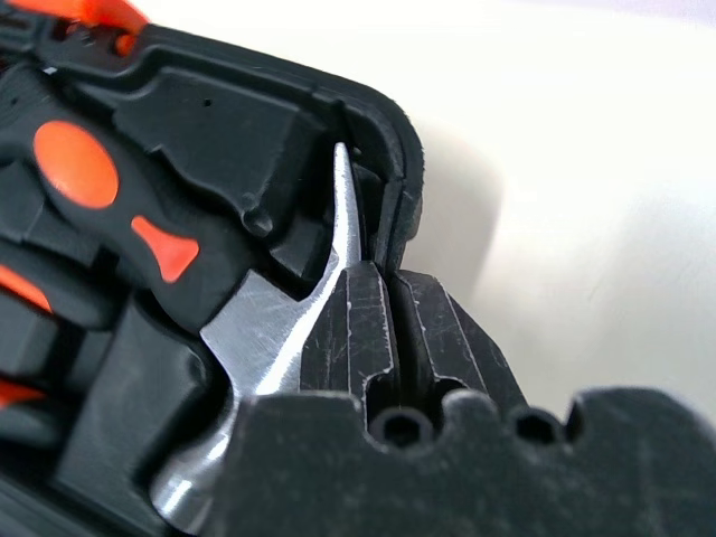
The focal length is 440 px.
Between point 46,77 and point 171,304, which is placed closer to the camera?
point 171,304

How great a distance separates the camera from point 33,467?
4.76 inches

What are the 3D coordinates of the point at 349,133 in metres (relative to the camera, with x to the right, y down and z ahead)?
(-0.001, -0.039, 0.128)

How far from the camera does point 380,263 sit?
10.7 centimetres

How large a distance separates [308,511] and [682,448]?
0.041 m

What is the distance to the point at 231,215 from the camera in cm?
12.3

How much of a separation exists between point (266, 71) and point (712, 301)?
157mm

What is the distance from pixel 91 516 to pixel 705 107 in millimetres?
251

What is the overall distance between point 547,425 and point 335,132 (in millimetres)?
100

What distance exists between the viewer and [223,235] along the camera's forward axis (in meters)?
0.118

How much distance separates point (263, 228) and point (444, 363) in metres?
0.071

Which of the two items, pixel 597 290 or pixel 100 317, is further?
pixel 597 290

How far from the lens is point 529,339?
143 millimetres

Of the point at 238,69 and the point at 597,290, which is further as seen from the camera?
the point at 597,290

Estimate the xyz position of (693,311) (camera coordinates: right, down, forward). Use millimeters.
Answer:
(110, 14, 141)

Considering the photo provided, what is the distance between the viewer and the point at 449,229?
6.45 inches

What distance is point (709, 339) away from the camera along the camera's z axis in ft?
0.448

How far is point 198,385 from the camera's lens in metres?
0.110

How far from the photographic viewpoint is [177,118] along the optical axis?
13.1 centimetres

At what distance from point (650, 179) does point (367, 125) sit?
0.379ft

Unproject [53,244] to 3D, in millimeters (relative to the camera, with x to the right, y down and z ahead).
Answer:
(-91, -7, 133)
